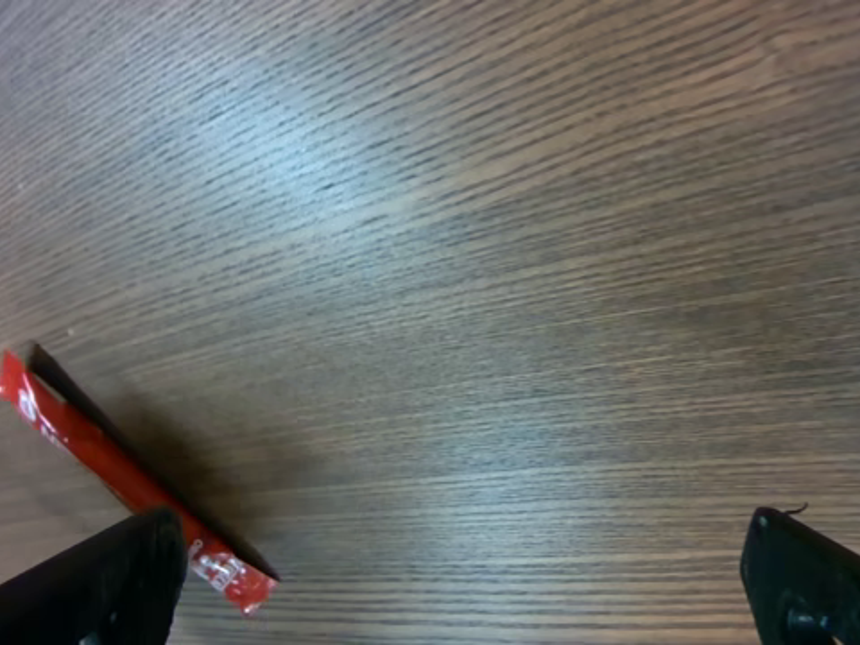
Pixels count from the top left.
The camera depth at the red packet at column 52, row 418 is 9.9 in.
The TCP must translate sideways to align with the red packet, by 7.1 in to the left.
